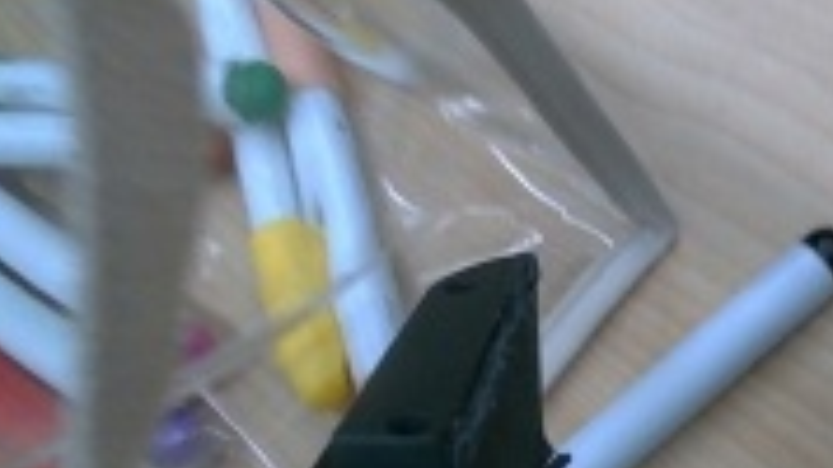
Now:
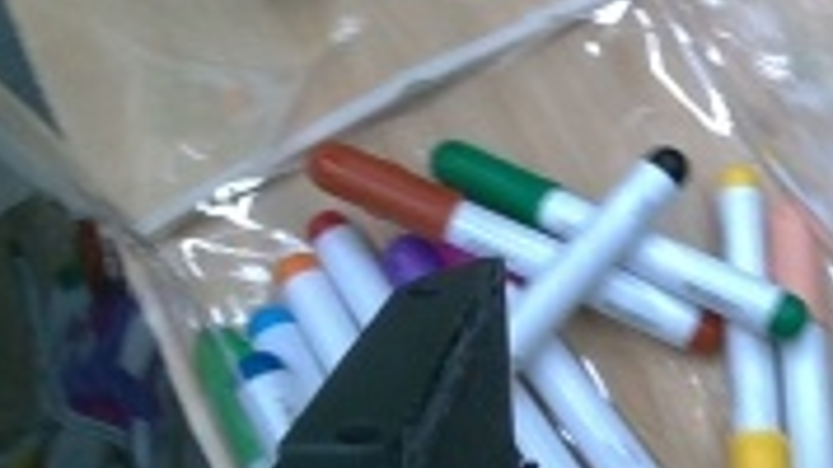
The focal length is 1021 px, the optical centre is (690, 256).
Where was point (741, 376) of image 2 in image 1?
[250, 175]
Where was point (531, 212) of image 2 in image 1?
out of view
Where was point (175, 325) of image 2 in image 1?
out of view
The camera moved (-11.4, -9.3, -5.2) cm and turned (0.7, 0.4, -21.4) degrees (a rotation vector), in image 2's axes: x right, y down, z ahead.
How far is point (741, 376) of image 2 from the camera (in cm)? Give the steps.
In image 1: (250, 175)
Lens distortion: small
Without the rotation = (250, 175) rotated by (-0.7, -0.4, 21.4) degrees = (300, 31)
Parallax in x = 300 − 741 = -441 px
Pixels from centre = 300 − 690 = -390 px
Depth = (focal length × move right − pixels from centre × move ahead) ÷ parallax = (1021 × (-11.4) − (-390) × (-5.2)) ÷ (-441) = (-11639.4 − 2028) ÷ (-441) = -13667.4 ÷ (-441) = 31.0 cm
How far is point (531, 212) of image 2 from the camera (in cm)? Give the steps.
In image 1: out of view, so can't triangulate
Depth by eye ≈ 31.8 cm
